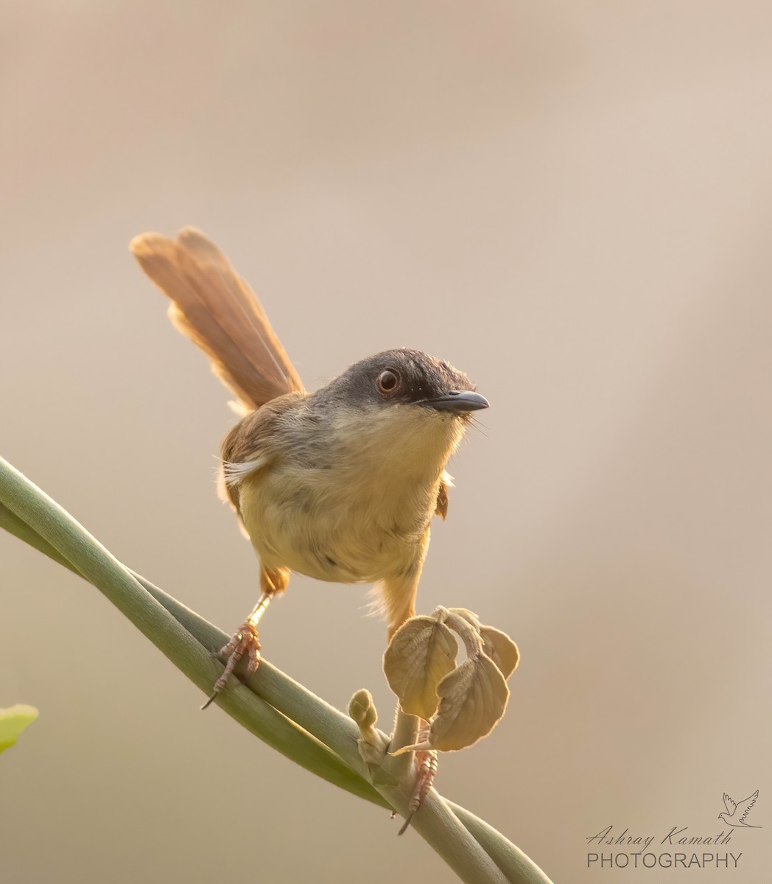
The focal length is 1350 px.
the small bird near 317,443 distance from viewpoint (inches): 10
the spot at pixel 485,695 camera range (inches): 6
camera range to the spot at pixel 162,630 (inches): 7
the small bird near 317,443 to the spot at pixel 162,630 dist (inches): 4
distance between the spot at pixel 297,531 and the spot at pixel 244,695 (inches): 3
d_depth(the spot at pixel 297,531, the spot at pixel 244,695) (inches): 3
